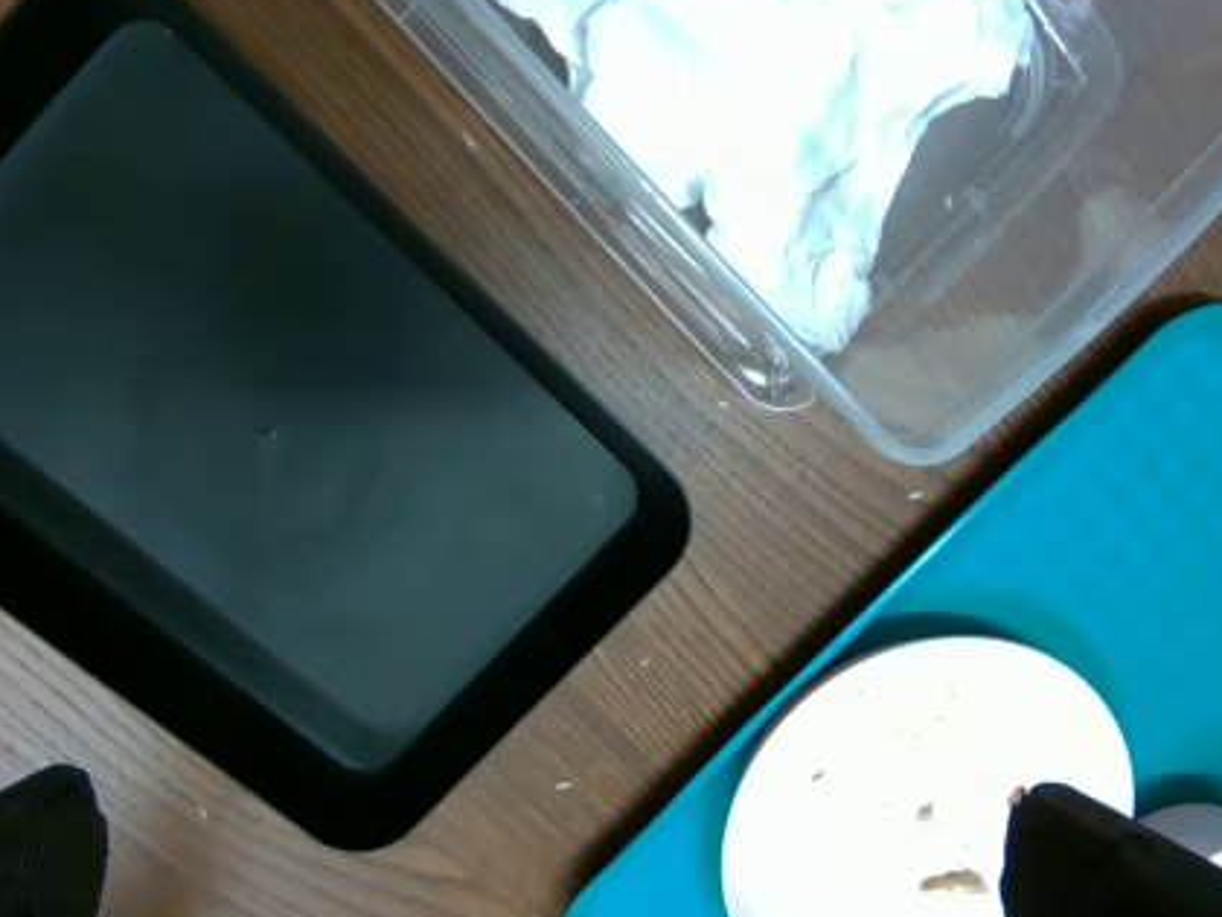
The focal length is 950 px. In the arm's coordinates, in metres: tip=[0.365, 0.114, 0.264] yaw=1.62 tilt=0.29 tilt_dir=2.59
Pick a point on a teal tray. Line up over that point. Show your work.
Teal tray: pixel (1205, 551)
Spot straight below the gripper: (443, 421)
Gap right in the picture ≈ 0.333 m
Gap up in the picture ≈ -0.062 m
Picture right, in the arm's axes = (cos(yaw), sin(yaw)) = (cos(1.62), sin(1.62)) = (-0.049, 0.999)
Picture up, in the arm's axes = (-sin(yaw), cos(yaw)) = (-0.999, -0.049)
Move = gap right × picture right + gap up × picture up = 0.333 × (-0.049, 0.999) + (-0.062) × (-0.999, -0.049) = (0.046, 0.336) m
New position = tip + move = (0.365, 0.114) + (0.046, 0.336) = (0.411, 0.450) m
Length of the move = √(0.046² + 0.336²) = 0.339 m
Already lined up (within 0.02 m)? 0.339 ≥ 0.02, so no
